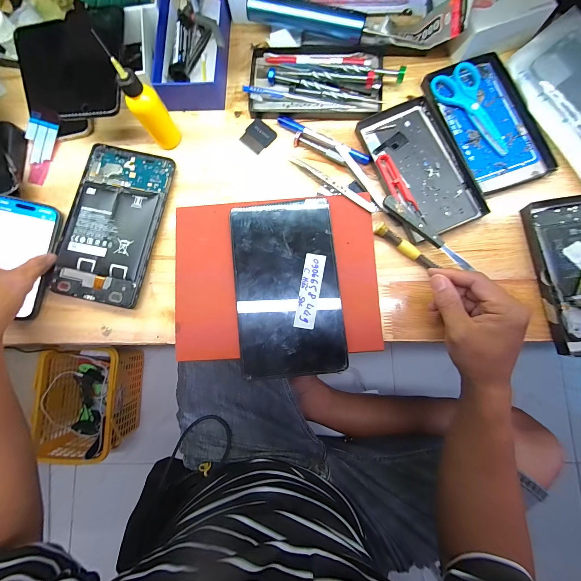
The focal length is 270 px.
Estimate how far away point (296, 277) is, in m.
0.311
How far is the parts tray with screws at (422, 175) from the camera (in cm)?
34.3
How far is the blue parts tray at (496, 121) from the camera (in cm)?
34.1
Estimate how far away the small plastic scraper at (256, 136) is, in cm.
36.3
